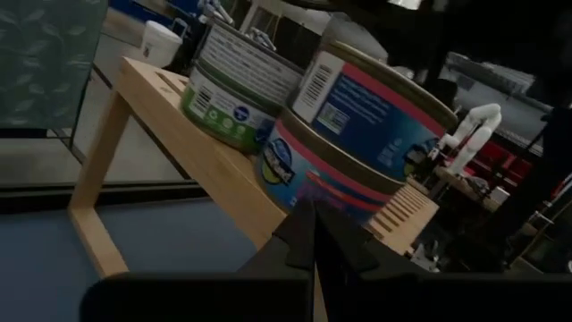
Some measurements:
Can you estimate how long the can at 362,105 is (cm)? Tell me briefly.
It's 7 cm long.
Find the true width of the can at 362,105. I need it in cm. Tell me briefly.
4 cm or so.
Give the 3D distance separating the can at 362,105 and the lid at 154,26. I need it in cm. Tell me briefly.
Estimated: 399 cm.
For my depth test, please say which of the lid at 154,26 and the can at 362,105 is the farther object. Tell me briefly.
The lid is farther.
